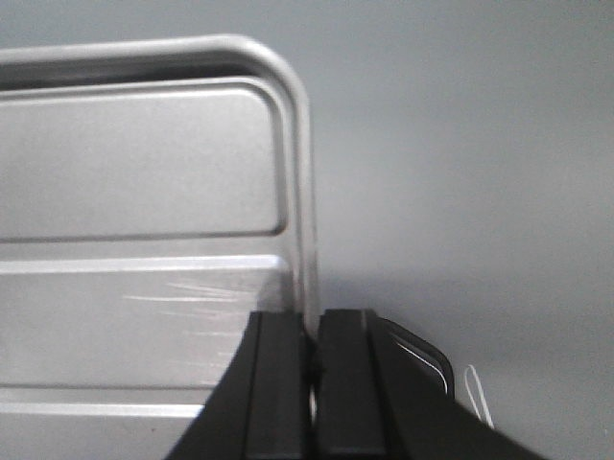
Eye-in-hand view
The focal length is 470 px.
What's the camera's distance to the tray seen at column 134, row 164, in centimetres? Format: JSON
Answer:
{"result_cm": 11.8}
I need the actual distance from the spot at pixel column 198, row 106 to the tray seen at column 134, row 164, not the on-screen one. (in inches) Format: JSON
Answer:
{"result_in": 0.9}
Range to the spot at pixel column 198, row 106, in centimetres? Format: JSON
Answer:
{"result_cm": 11.3}
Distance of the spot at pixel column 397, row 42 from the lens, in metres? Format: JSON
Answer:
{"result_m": 0.952}
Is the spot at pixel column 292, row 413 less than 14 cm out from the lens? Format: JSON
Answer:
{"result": true}
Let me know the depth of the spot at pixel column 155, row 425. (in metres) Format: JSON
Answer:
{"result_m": 0.137}
